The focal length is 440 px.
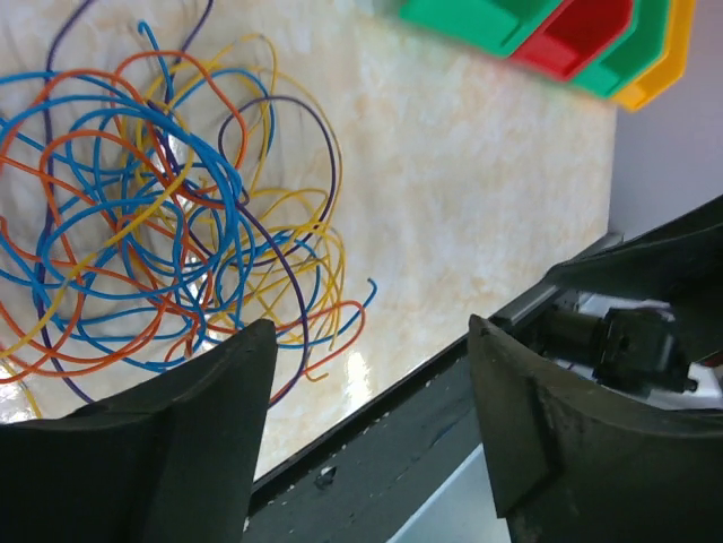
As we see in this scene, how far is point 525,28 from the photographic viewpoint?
1.021 feet

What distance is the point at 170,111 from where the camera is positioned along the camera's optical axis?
192 mm

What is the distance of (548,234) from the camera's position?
522 millimetres

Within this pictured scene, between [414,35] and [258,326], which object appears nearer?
[258,326]

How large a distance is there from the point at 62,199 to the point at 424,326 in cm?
26.7

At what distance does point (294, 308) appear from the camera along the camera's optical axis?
0.265 m

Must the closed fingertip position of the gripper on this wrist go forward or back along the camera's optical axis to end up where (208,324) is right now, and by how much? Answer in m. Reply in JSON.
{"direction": "forward", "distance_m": 0.071}

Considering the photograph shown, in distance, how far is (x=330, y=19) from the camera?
0.249 metres

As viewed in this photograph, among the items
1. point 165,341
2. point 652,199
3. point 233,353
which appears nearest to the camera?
point 233,353

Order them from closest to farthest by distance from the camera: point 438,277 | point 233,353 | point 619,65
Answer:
point 233,353, point 438,277, point 619,65

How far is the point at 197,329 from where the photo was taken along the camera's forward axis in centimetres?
21.4

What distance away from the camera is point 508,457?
0.346 ft

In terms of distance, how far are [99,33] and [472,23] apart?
0.219 metres

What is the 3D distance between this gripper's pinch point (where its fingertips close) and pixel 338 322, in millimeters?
147

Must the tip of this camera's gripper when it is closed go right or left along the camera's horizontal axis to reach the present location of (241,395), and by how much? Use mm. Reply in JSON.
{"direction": "left", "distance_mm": 33}

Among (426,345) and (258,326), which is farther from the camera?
(426,345)

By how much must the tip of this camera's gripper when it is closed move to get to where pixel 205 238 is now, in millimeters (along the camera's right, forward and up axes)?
(-81, 69, 36)

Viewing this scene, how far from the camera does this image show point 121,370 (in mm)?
199

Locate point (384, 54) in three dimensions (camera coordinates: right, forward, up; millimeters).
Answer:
(11, 284, 140)

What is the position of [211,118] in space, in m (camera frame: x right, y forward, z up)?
(-0.074, 0.210, 0.073)

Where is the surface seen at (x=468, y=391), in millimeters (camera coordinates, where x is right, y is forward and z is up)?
(99, 434, -118)

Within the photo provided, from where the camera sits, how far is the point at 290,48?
0.766ft

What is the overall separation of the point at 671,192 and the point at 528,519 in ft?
2.443

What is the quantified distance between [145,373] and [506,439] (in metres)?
0.172

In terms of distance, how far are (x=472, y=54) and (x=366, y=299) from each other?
0.216 meters

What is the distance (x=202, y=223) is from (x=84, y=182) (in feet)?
0.177

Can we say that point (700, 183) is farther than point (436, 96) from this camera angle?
Yes
